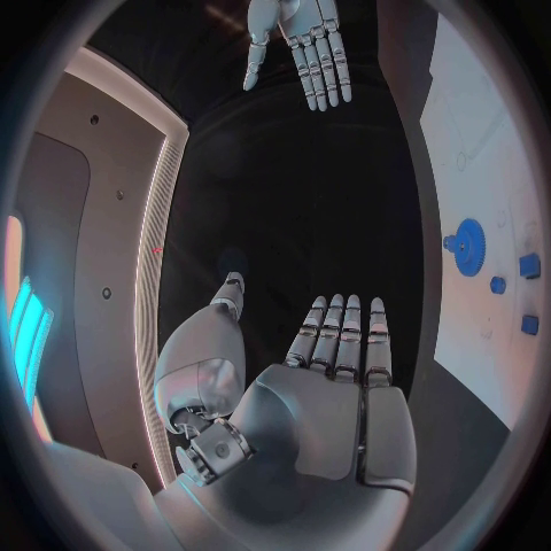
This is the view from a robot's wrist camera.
How far is pixel (x=194, y=144) from where the picture was taken, in cm? Reply in plain English. -> Pixel (x=194, y=144) has a depth from the camera of 113 cm.
the depth at pixel (x=196, y=204), in cm? Reply in plain English. -> Pixel (x=196, y=204) is at a depth of 103 cm.
Camera distance of pixel (x=149, y=331), in cm? Reply in plain English. -> The camera is separated from pixel (x=149, y=331) by 109 cm.
